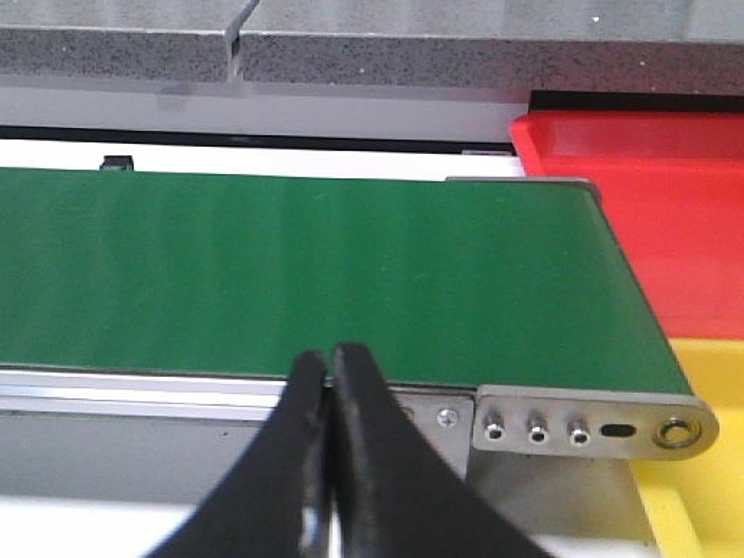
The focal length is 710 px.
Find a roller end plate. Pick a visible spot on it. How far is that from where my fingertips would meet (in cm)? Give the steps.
Where the fingertips would meet: at (343, 404), depth ≈ 11.7 cm
Roller end plate: at (589, 419), depth ≈ 24.2 cm
Ahead = object depth − fingertip depth = 24.2 − 11.7 = 12.5 cm
Right of the fingertips ≈ 8.6 cm
Down from the fingertips ≈ 3.9 cm
Straight-line distance = √(ahead² + right² + down²) = √(12.5² + 8.6² + 3.9²) = 15.7 cm
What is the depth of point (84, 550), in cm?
27.2
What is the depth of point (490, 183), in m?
0.369
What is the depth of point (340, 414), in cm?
9.0
